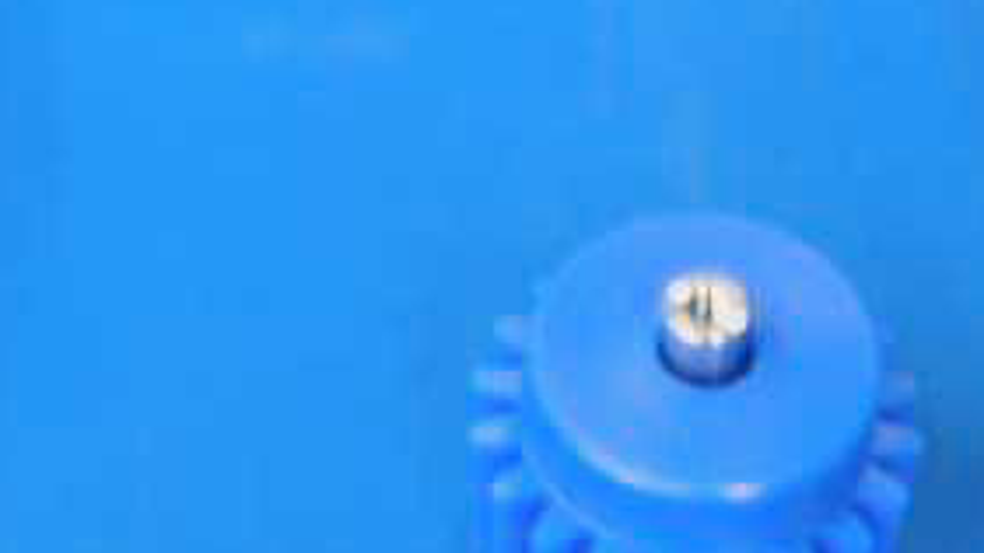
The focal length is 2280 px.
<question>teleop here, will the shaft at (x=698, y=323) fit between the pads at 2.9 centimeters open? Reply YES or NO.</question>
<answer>YES.</answer>
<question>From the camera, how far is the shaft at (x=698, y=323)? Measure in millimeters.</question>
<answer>307 millimeters.</answer>
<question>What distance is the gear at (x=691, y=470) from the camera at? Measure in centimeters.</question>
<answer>29.9 centimeters.</answer>
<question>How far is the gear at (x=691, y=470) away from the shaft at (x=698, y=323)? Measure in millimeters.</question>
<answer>22 millimeters.</answer>
